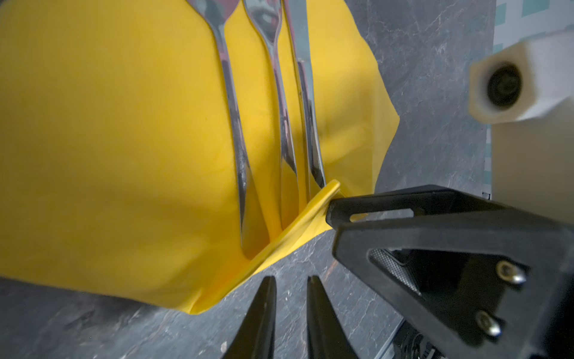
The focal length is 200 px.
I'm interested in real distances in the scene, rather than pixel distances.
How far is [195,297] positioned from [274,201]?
0.062m

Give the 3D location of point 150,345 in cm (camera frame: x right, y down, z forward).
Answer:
(-6.7, 7.7, 9.6)

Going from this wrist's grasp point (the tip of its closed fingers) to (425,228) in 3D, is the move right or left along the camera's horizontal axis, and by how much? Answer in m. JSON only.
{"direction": "right", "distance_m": 0.055}

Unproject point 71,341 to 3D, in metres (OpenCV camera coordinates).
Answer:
(-0.087, 0.063, 0.080)

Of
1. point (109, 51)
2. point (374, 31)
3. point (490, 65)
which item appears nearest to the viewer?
point (109, 51)

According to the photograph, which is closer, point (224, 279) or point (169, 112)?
point (169, 112)

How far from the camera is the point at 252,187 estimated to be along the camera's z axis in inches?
4.52

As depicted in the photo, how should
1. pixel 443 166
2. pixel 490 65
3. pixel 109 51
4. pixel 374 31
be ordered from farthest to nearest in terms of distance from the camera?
pixel 443 166 → pixel 374 31 → pixel 490 65 → pixel 109 51

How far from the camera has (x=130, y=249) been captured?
8.6cm

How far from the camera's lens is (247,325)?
0.213ft

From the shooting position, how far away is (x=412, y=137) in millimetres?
222

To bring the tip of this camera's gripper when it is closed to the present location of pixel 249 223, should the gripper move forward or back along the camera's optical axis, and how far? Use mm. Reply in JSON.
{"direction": "forward", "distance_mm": 22}

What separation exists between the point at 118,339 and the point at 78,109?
92 mm

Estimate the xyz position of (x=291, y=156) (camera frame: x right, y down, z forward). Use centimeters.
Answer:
(0.1, -1.0, 12.7)

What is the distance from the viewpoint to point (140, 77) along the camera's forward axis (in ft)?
0.266

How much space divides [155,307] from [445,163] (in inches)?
13.81

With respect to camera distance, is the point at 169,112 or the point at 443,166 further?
the point at 443,166

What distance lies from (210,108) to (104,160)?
46mm

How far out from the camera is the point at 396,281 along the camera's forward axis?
0.088 metres

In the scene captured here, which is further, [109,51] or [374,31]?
[374,31]

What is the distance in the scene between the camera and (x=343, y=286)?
179 millimetres

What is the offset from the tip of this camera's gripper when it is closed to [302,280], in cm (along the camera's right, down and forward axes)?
(0.9, 2.3, 5.3)

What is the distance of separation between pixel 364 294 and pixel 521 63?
198 millimetres

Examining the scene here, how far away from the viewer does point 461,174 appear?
33.2 centimetres

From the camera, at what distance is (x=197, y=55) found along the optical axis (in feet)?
0.300

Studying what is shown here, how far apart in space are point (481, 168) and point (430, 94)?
0.282m

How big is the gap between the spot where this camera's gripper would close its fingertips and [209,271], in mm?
44
